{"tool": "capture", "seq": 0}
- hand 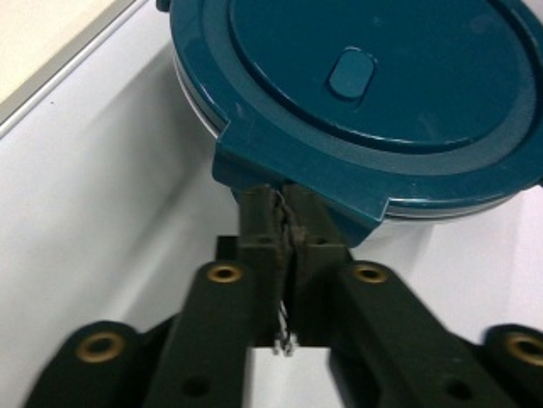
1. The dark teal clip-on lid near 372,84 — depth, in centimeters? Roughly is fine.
~12 centimetres
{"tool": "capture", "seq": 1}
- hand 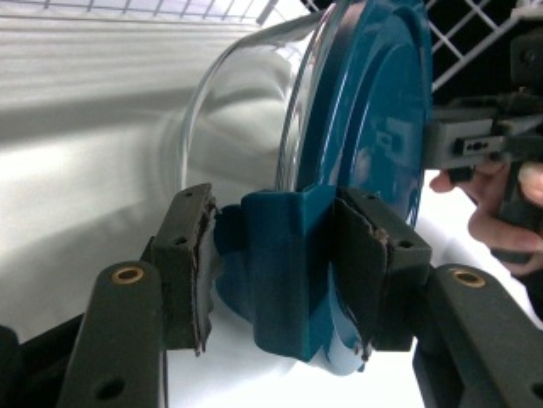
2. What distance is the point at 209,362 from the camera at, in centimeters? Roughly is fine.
~16 centimetres
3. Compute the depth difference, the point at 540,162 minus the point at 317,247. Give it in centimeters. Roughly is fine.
~11 centimetres
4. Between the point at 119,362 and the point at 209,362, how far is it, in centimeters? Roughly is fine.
~12 centimetres
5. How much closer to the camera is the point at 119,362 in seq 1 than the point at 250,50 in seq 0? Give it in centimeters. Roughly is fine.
7 centimetres
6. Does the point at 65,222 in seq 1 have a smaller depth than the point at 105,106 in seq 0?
yep
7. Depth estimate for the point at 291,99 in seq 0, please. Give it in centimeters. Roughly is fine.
~11 centimetres
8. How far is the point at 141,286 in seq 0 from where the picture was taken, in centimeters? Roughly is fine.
~14 centimetres
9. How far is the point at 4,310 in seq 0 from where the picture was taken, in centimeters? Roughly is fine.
~13 centimetres
